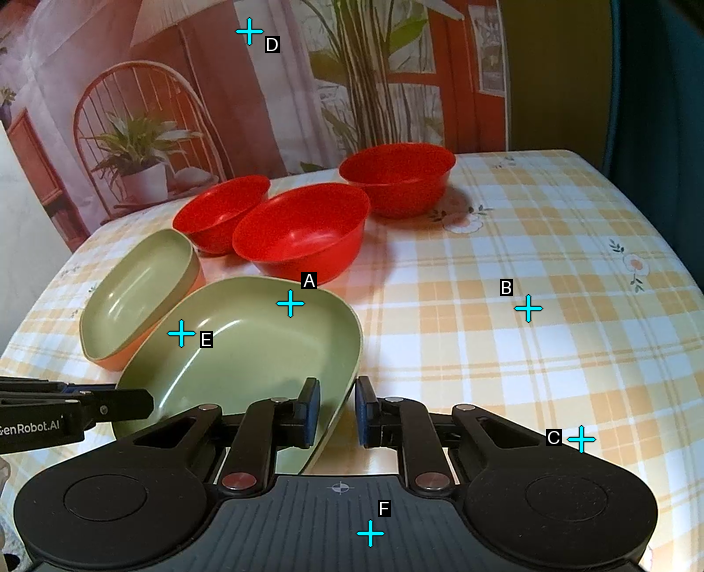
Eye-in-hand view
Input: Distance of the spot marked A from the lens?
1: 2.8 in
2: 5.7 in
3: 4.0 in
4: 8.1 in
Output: 4: 8.1 in
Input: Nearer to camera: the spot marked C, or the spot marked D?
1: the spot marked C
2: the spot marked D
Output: 1: the spot marked C
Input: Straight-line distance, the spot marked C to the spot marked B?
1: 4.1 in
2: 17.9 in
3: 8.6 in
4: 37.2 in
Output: 1: 4.1 in
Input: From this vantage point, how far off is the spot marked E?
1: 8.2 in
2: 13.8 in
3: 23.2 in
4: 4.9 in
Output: 1: 8.2 in
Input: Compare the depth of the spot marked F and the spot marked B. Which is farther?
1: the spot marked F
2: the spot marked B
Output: 2: the spot marked B
